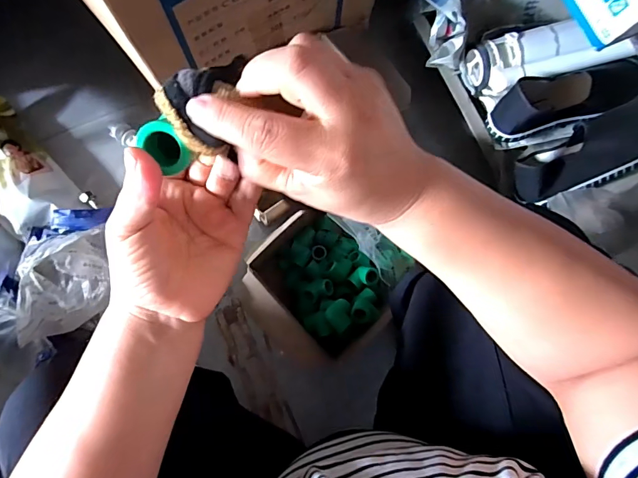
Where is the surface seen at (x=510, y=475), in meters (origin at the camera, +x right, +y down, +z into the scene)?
(0.116, 0.145, 0.262)

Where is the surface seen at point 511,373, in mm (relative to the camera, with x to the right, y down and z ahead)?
(148, 104, 333)

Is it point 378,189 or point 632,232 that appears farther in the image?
point 632,232

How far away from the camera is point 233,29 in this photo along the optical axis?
616 millimetres

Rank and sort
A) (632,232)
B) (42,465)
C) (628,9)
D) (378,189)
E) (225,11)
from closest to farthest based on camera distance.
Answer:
(378,189) → (42,465) → (628,9) → (225,11) → (632,232)

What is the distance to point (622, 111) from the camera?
672 millimetres

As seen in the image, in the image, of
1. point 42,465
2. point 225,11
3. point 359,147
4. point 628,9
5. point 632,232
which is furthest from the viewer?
point 632,232

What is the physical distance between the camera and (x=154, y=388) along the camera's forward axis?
25.6cm

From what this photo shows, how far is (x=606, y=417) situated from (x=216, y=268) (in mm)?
249

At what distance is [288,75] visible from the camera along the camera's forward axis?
18.5 centimetres

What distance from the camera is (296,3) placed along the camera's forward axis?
2.105 feet

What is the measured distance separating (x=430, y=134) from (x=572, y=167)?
267mm

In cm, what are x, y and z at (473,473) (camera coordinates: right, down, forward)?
(9.7, 14.8, 26.9)

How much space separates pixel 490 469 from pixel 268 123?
253 mm

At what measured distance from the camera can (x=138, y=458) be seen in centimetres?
26.5

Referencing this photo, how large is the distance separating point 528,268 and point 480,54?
61.7cm

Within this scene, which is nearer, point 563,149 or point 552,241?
point 552,241

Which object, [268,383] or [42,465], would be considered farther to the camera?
[268,383]

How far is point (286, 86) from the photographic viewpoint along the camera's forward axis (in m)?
0.189

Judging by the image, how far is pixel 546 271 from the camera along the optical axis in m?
0.255

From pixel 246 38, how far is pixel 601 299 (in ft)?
1.961

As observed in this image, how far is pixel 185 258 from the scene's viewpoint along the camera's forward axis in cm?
25.6

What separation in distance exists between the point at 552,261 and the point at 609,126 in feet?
1.845
